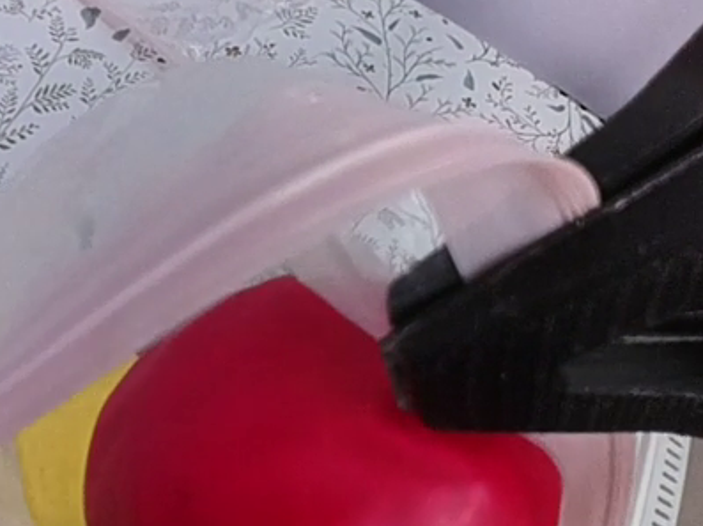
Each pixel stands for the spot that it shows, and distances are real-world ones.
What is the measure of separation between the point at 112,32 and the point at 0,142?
14.8cm

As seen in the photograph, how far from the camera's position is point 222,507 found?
64mm

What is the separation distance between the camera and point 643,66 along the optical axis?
2.064 feet

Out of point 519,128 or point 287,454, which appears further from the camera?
point 519,128

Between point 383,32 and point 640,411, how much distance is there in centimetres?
57.4

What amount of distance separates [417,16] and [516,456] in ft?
2.04

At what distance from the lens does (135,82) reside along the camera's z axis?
0.45 metres

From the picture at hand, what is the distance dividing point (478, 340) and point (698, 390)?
1.24 inches

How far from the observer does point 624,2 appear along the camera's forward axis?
58.4cm

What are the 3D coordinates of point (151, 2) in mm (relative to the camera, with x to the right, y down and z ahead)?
(-180, -239, 497)

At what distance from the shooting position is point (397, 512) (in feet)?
0.20

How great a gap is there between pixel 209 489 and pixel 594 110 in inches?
29.21

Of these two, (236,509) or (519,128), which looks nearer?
(236,509)

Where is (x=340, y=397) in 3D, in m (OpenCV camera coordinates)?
(-0.001, 0.016, 0.069)

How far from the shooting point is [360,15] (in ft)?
1.92

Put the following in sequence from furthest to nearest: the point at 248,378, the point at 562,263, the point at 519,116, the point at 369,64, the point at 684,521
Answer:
the point at 519,116, the point at 369,64, the point at 684,521, the point at 248,378, the point at 562,263

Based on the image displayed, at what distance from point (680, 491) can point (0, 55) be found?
66.2cm

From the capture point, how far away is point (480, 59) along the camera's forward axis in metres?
0.61

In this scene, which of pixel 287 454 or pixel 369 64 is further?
pixel 369 64

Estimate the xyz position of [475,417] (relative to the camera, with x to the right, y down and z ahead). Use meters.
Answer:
(0.013, 0.016, 0.061)

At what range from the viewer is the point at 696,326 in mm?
71

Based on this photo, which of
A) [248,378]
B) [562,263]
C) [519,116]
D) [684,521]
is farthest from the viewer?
[519,116]

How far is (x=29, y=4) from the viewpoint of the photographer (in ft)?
1.49
